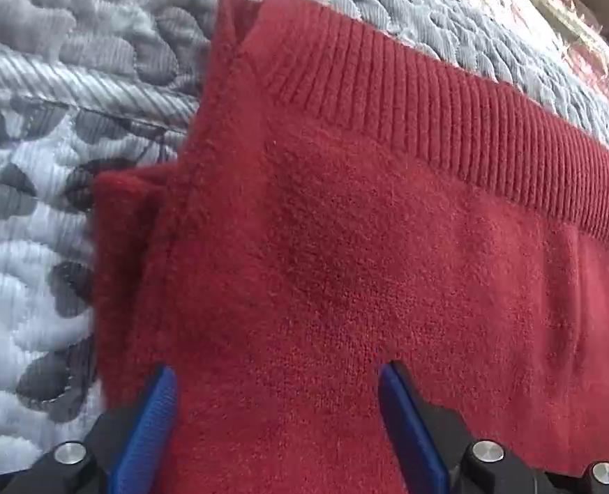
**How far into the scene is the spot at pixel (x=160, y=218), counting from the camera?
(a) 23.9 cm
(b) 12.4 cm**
b

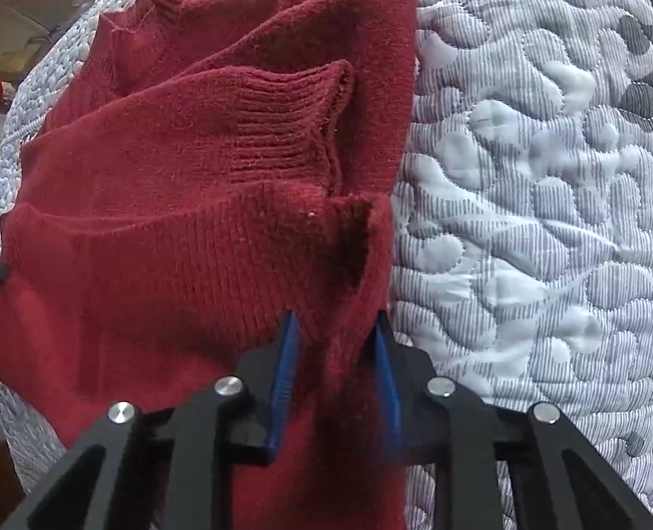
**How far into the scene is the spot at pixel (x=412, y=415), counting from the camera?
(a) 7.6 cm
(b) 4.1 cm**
a

